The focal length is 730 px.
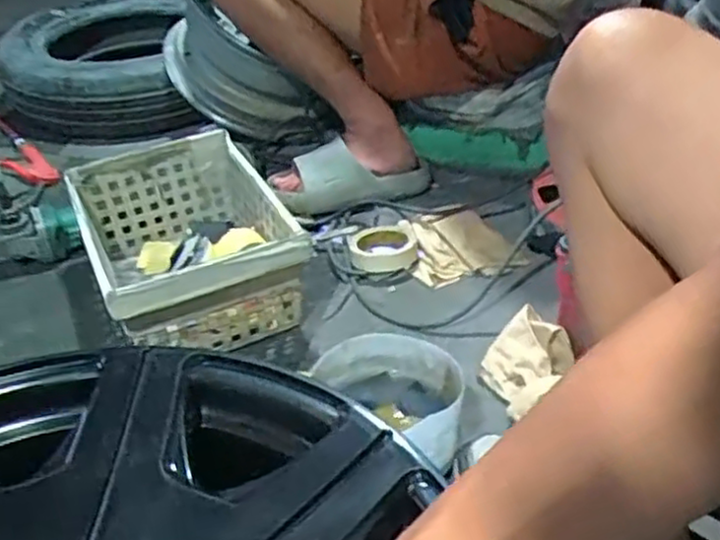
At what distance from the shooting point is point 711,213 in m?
0.462

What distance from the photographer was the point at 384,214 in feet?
3.770

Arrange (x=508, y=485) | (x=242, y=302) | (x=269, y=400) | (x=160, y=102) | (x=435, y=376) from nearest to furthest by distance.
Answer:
(x=508, y=485) < (x=269, y=400) < (x=435, y=376) < (x=242, y=302) < (x=160, y=102)

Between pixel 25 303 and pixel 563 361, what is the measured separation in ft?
2.386

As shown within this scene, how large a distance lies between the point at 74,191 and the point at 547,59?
0.751 m

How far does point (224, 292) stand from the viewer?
2.754ft

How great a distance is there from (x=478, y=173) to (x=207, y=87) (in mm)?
508

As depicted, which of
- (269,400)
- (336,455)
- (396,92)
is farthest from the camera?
(396,92)

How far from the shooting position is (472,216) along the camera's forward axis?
1.117m

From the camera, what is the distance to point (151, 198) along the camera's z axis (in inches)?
42.53

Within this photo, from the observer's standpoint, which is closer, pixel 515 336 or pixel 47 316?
pixel 515 336

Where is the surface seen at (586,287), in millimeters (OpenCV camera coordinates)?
(161, 12, 516)

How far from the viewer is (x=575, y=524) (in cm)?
28.2

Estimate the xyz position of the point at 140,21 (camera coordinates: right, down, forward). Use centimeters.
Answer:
(-51.8, -58.6, 171.0)

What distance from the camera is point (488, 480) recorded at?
29.9 cm

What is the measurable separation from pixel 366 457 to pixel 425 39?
0.734 meters

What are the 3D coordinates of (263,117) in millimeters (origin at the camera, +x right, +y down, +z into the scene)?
(-177, -279, 1331)

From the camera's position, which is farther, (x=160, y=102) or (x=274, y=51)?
(x=160, y=102)

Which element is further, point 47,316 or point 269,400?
point 47,316

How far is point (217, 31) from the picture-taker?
1.195 metres

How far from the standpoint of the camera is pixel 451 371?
0.749 m

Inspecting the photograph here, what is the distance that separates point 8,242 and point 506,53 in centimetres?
78.8

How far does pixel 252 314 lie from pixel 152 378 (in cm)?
37.0
